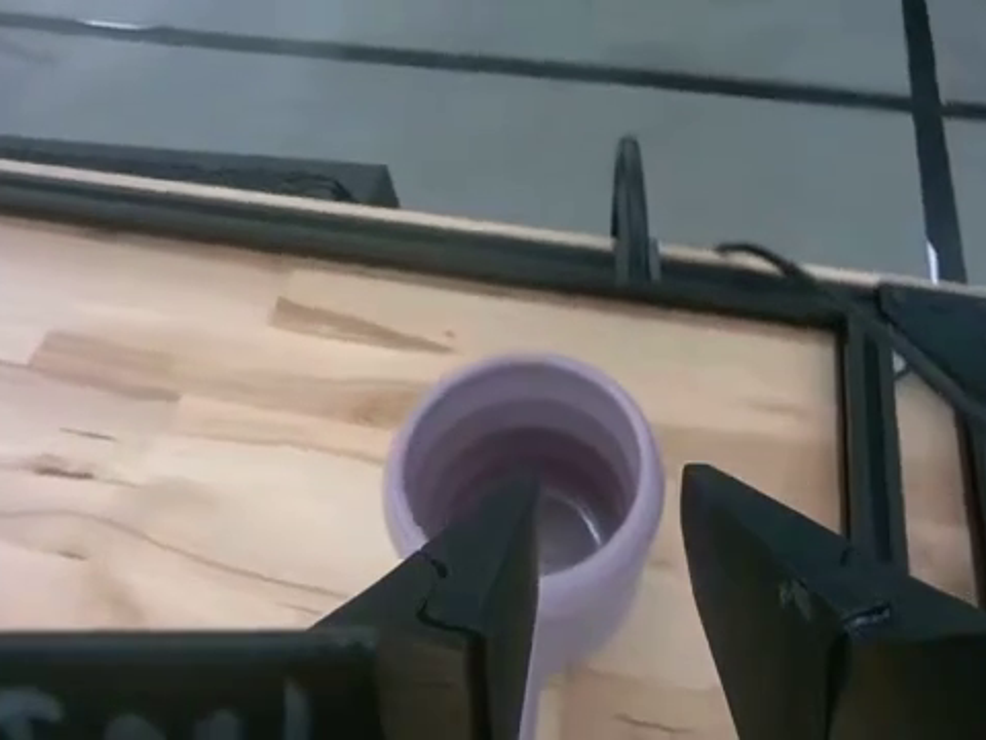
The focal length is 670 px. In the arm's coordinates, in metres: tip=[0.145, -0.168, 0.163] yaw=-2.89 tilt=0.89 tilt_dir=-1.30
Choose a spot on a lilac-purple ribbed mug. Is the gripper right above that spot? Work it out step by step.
Lilac-purple ribbed mug: at (528, 414)
Spot straight below the gripper: (590, 600)
Offset right in the image ≈ -0.019 m
Offset up in the image ≈ 0.065 m
Image right, in the arm's axes = (cos(yaw), sin(yaw)) = (cos(-2.89), sin(-2.89)) = (-0.969, -0.249)
Image up, in the arm's axes = (-sin(yaw), cos(yaw)) = (0.249, -0.969)
Move = offset right * image right + offset up * image up = -0.019 * (-0.969, -0.249) + 0.065 * (0.249, -0.969) = (0.035, -0.058) m
Goal = tip + move = (0.145, -0.168) + (0.035, -0.058) = (0.180, -0.226) m
Length of the move = sqrt(0.035^2 + (-0.058)^2) = 0.068 m
Lined up (within 0.02 m)? 0.068 >= 0.02, so no
